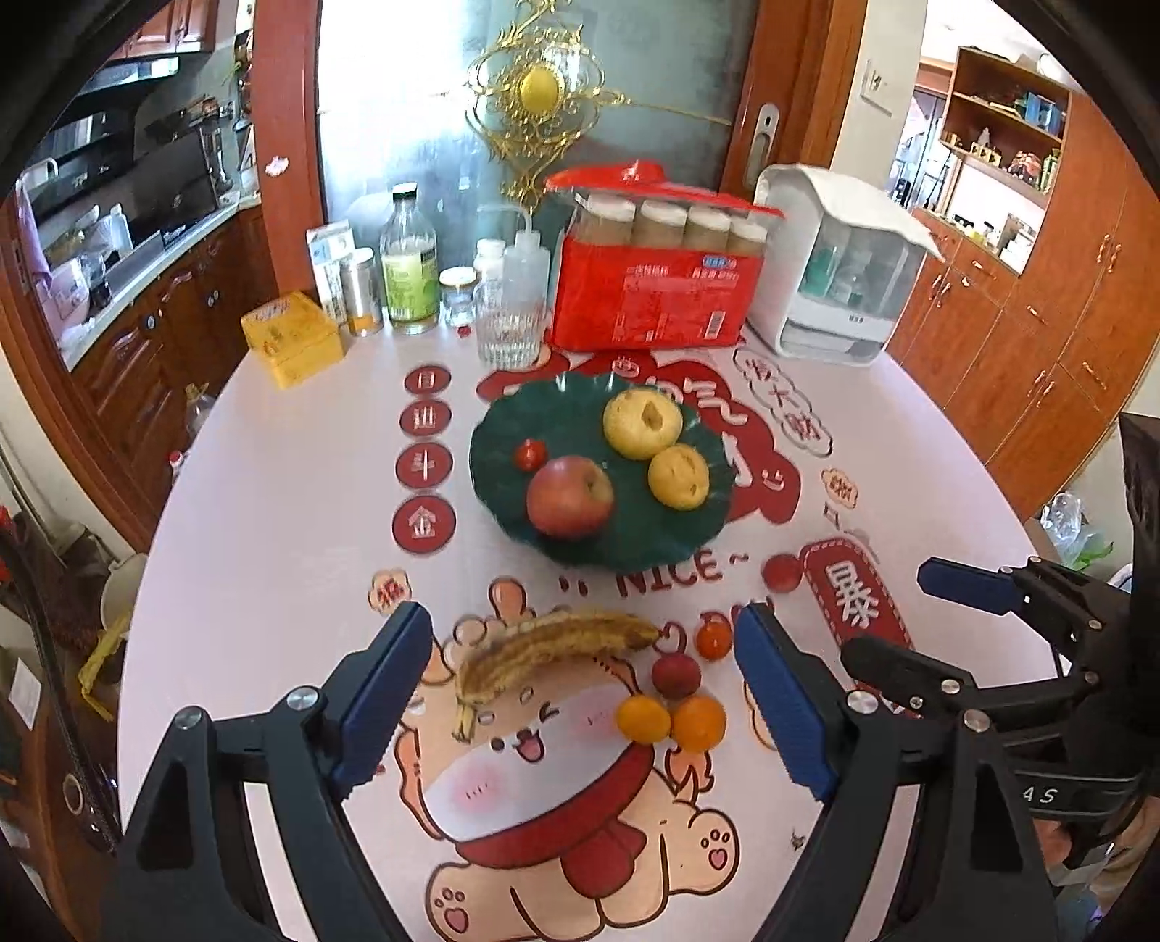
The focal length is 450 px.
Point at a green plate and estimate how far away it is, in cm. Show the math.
Position in the image: (562, 410)
Edges: (481, 421), (721, 528)
Apparent size = sqrt((721 - 481)^2 + (528 - 421)^2) = 263 px
Actual size ≈ 23.7 cm
Depth = focal length * actual size / apparent size = 450 * 23.7 / 263 = 40.6 cm
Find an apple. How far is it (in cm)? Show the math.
Position in the image: (570, 492)
Edges: (525, 497), (613, 497)
Apparent size = 613 - 525 = 88 px
Actual size ≈ 6.6 cm
Depth = focal length * actual size / apparent size = 450 * 6.6 / 88 = 33.8 cm
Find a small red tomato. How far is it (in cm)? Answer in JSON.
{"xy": [529, 456], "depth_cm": 38.7}
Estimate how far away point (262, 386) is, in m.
0.46
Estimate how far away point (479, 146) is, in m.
0.47
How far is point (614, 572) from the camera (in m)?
0.35
